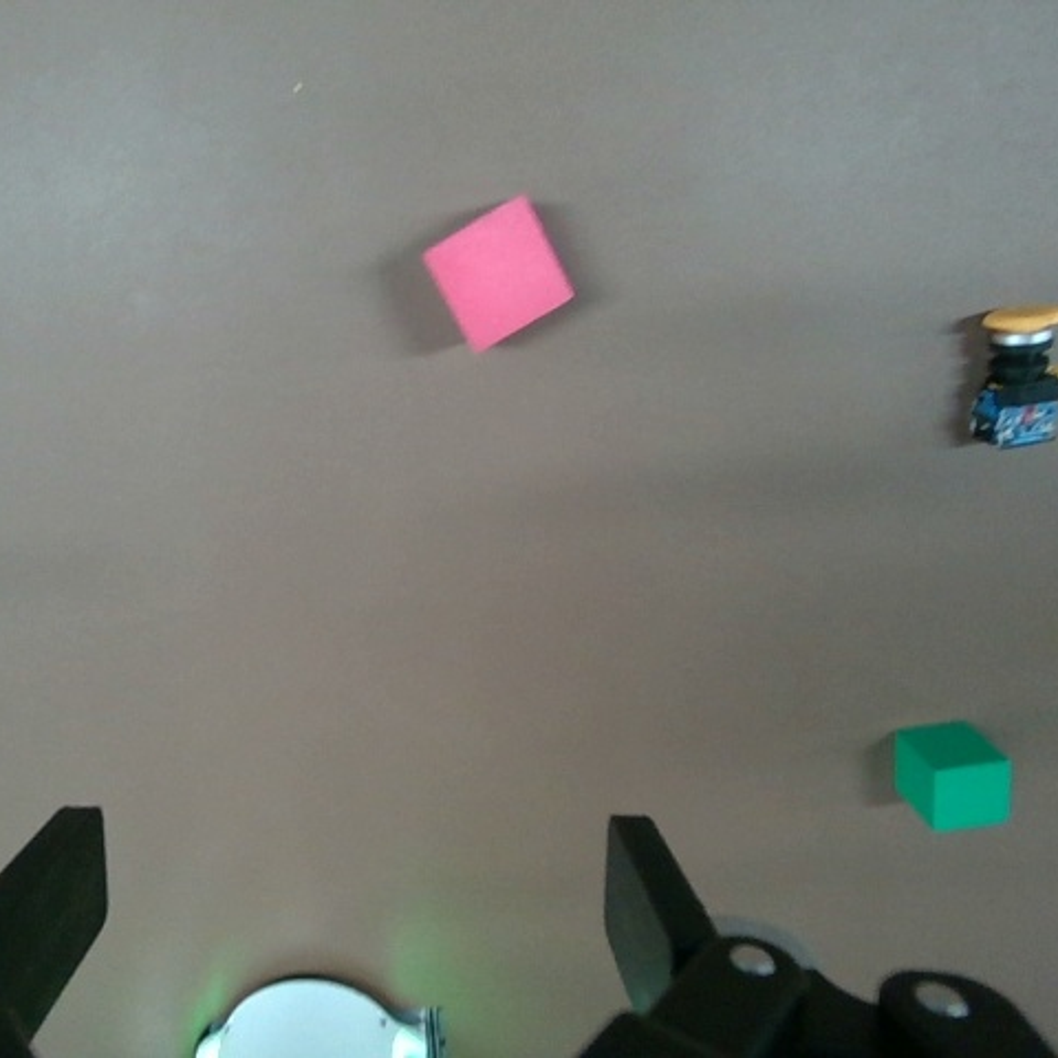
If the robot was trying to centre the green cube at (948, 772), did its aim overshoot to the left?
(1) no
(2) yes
(2) yes
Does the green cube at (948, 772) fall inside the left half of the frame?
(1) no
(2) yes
(1) no
